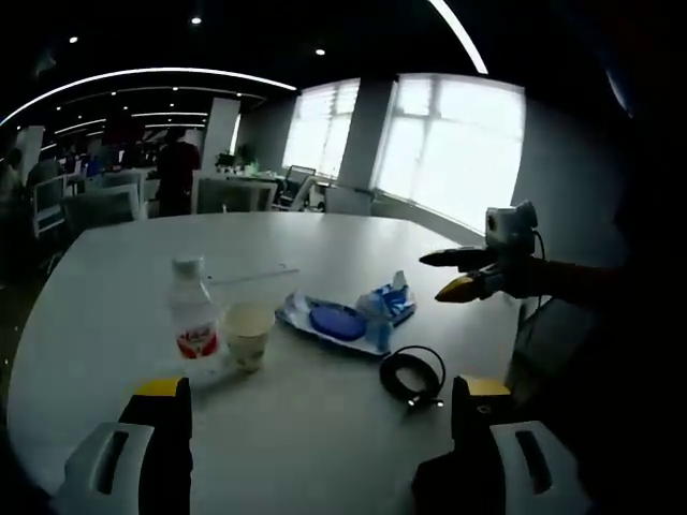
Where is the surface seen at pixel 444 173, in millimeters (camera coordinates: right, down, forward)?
(1262, -1110, 2147)

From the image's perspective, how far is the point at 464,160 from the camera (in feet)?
6.276

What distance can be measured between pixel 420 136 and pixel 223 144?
4.319 m

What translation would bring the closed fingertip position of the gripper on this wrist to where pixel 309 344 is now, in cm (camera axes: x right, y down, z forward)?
(-3.4, 6.8, 23.4)

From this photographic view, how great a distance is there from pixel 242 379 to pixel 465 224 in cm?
243.6

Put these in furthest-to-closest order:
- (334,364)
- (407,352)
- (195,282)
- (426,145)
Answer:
(426,145) → (407,352) → (334,364) → (195,282)

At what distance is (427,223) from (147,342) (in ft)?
8.729

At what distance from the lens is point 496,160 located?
5.268ft

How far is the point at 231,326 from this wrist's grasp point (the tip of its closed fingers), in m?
0.176

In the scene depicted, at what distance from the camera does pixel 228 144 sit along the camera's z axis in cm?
432.1

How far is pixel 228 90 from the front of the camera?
11.639 ft

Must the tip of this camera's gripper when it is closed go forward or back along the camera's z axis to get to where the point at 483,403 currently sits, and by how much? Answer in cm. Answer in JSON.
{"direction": "back", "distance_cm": 5.8}

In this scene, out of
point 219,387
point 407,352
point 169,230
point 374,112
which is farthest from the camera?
point 374,112

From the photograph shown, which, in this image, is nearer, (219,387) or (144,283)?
(219,387)

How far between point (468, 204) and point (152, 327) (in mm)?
2556

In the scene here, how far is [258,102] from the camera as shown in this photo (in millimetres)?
4313

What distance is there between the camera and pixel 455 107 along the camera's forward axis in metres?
1.782

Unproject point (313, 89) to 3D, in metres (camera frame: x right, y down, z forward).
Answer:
(-0.373, -3.767, 3.561)

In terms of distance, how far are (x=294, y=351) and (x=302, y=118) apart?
4.985 m

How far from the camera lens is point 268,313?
0.951 ft

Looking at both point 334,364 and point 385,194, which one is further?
point 385,194

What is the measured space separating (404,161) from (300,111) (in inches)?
117.48

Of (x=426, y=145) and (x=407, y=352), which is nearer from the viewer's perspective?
(x=407, y=352)

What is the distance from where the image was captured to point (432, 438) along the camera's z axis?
22.5cm

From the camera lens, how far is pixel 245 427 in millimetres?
210

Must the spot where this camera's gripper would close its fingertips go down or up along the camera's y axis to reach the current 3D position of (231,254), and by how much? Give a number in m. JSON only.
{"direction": "up", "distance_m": 0.098}

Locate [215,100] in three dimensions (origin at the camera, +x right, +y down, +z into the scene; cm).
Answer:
(-272.9, -402.1, 364.4)
